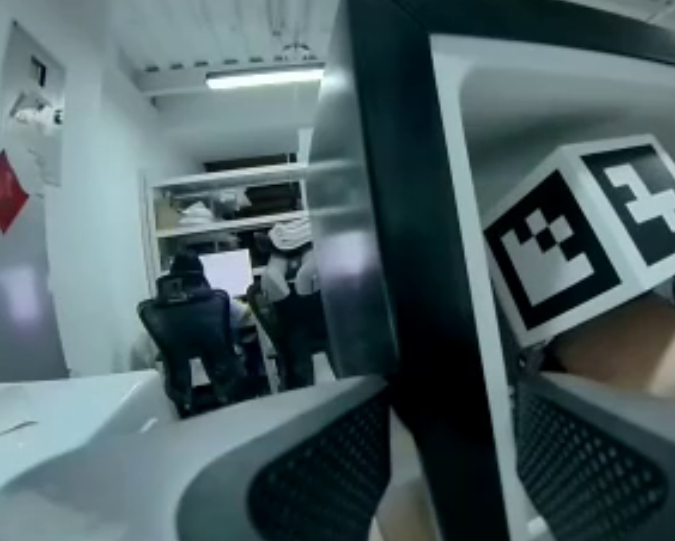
[request] how far away is the side wall at column 415, row 197 from the surface at column 451, row 111
Tell me briefly.
[reply] Close to 2.6 cm.
[request] Tell me the distance from the viewpoint to the side wall at column 415, row 197. Tell me briefly.
[reply] Estimated at 9.7 cm.
[request] Let me know the depth of the surface at column 542, row 415. Answer in a sentence.
[reply] The surface at column 542, row 415 sits about 7.8 cm away.
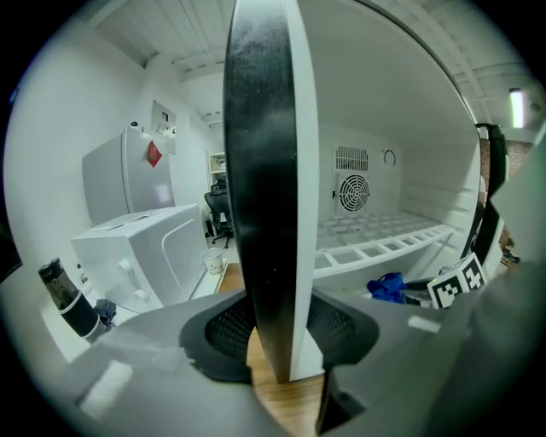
[request] how far away is the surface at column 211, row 282 from the paper cup at column 213, row 260
Tell me briefly.
[reply] Close to 8.1 cm.
[request] Tell me the distance from the viewpoint to the paper cup at column 213, row 260. Tell me briefly.
[reply] Estimated at 43.4 cm.
[request] Let me know the depth of the surface at column 239, row 327. Answer in a sentence.
[reply] The surface at column 239, row 327 sits about 7.7 cm away.
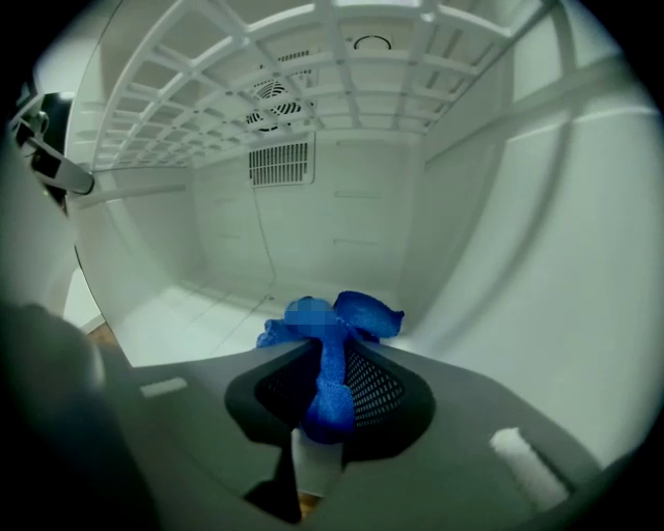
[request] how far away is the blue cloth at column 334, row 358 from the surface at column 363, row 177
Tell me briefly.
[reply] Close to 18.0 cm.
[request] Tell me the distance from the viewpoint to the surface at column 327, row 207. Tell me briefly.
[reply] Estimated at 18.7 cm.
[request] Let me know the depth of the blue cloth at column 334, row 358. Answer in a sentence.
[reply] The blue cloth at column 334, row 358 sits about 9.9 cm away.
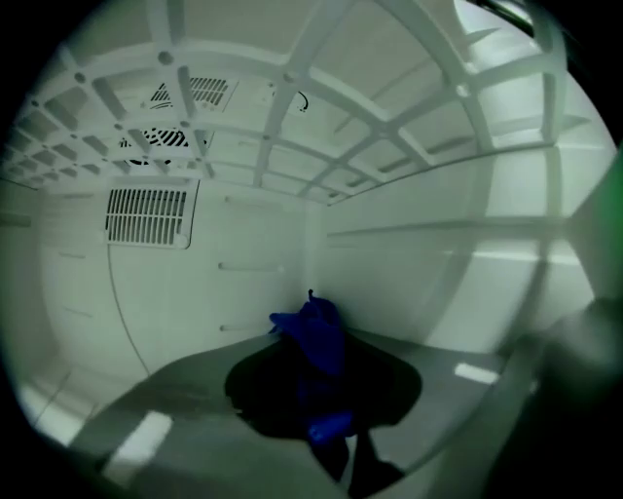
[request] how far away is the surface at column 259, row 251 from the surface at column 348, row 279
Tell me briefly.
[reply] Close to 8.3 cm.
[request] Tell me the distance from the viewpoint to the back wall at column 195, row 293. Tell me briefly.
[reply] Estimated at 10.6 cm.
[request] Let me know the depth of the surface at column 234, row 200. Answer in a sentence.
[reply] The surface at column 234, row 200 sits about 11.9 cm away.
